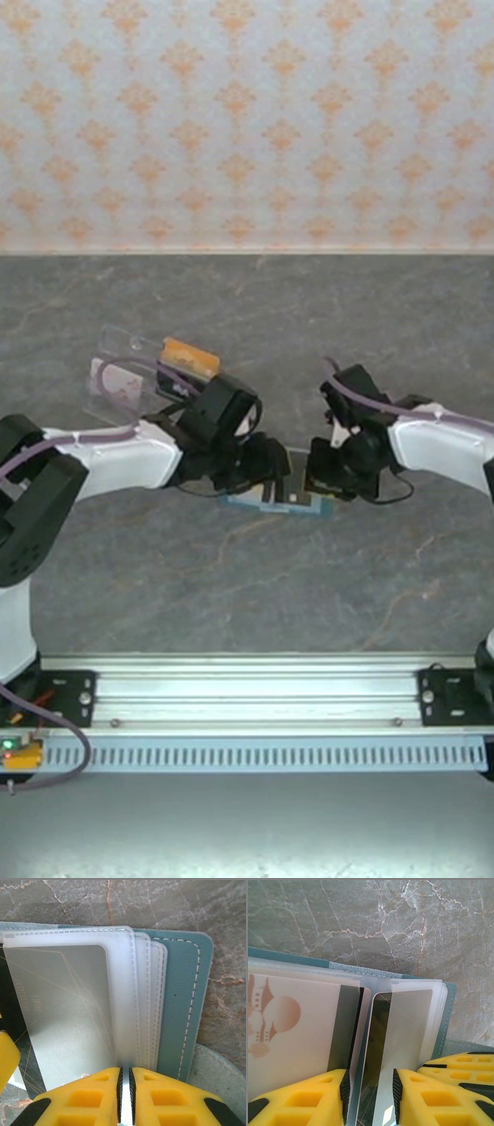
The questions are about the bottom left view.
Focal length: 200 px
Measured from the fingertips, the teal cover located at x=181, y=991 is 4.7 cm away.
